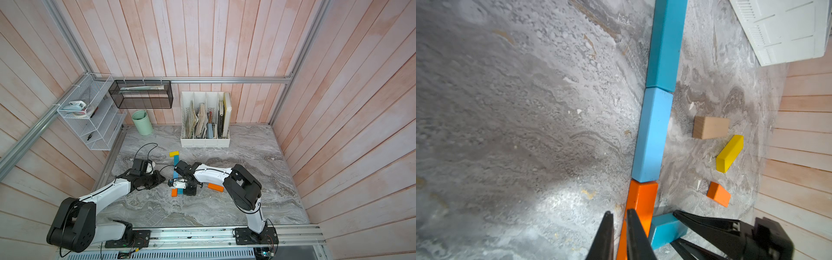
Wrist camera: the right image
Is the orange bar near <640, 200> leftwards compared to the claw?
no

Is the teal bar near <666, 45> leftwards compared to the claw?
no

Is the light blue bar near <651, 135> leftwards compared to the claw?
no

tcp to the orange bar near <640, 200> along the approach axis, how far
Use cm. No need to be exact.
Looks like 4 centimetres.

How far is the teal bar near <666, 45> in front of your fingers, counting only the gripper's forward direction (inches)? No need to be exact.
Looks like 4 inches.

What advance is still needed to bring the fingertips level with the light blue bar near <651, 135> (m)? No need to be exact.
Approximately 0.06 metres.

